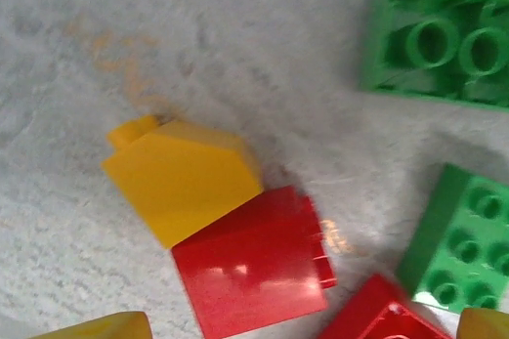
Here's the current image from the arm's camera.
Printing this photo line by line beginning at the top, would the red lego at <248, 279> start printing earlier than the yellow lego at <180, 177>?

no

Trimming the image from the top edge downward, which of the yellow lego at <180, 177> or the red lego at <248, 279> stays visible longer?

the red lego

